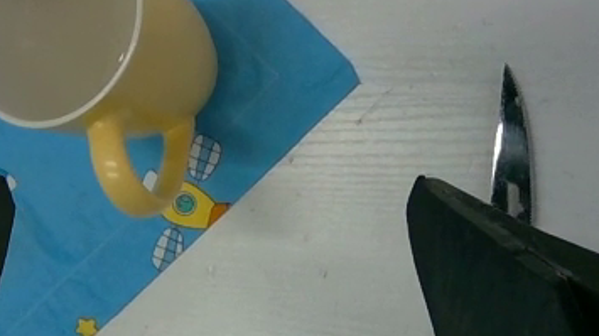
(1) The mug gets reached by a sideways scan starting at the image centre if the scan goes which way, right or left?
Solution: Left
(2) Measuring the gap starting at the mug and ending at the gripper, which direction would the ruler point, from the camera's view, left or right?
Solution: Right
